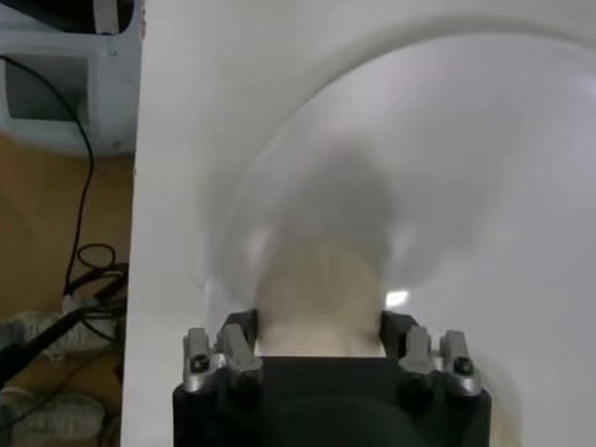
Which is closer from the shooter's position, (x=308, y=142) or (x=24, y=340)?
(x=308, y=142)

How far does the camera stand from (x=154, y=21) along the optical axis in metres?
0.25

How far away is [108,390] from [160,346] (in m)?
0.93

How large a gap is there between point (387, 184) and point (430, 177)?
0.03 meters

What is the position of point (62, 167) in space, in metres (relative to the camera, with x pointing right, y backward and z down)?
(-0.608, -1.024, -0.146)

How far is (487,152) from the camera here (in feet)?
0.77

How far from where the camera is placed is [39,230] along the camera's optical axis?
3.392 ft

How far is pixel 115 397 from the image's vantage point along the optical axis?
102.3cm

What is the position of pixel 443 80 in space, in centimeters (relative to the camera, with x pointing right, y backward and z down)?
(8.3, -22.4, -8.1)

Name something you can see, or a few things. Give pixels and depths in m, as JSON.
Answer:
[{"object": "plate", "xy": [512, 218], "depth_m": 0.238}]

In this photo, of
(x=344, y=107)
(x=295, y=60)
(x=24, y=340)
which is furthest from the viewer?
(x=24, y=340)

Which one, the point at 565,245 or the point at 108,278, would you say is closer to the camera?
the point at 565,245

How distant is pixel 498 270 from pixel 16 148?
3.881 feet

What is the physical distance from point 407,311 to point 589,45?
19.4 cm

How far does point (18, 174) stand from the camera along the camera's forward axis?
103.0 centimetres

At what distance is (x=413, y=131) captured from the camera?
0.763ft

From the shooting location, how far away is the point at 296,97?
24.8cm

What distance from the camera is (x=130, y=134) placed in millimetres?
826
